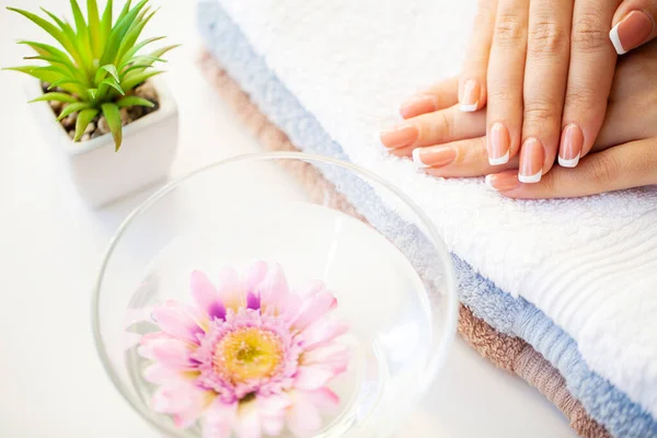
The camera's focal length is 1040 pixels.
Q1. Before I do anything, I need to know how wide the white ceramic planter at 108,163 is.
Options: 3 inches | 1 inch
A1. 3 inches

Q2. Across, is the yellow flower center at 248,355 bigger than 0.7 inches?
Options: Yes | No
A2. Yes

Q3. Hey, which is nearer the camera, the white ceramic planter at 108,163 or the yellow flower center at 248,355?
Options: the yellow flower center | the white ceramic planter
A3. the yellow flower center

